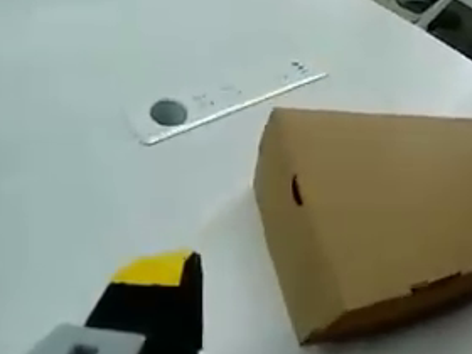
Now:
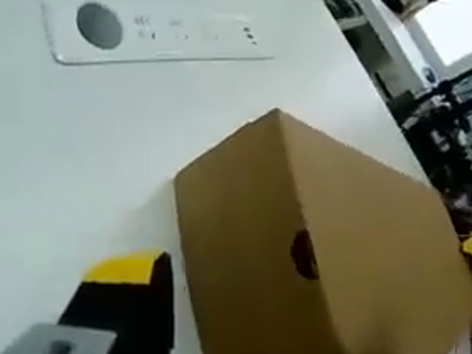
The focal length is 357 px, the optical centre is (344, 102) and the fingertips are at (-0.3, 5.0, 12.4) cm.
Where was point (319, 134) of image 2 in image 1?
[328, 112]
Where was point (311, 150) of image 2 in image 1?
[313, 128]
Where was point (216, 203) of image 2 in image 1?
[267, 189]
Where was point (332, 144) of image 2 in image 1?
[348, 116]
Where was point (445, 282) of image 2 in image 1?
out of view
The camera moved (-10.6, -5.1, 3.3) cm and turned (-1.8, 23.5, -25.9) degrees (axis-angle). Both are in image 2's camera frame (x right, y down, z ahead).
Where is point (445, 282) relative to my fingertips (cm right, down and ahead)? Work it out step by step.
Same point in image 1: out of view, so can't triangulate
Estimated depth ≈ 25.6 cm
Right of the camera ≈ 8.3 cm
Down from the camera ≈ 14.7 cm
Offset = (right, down, depth) - fingertips = (8.3, 14.7, 25.6) - (-0.3, 5.0, 12.4) = (8.6, 9.7, 13.2) cm
Between the fingers? no
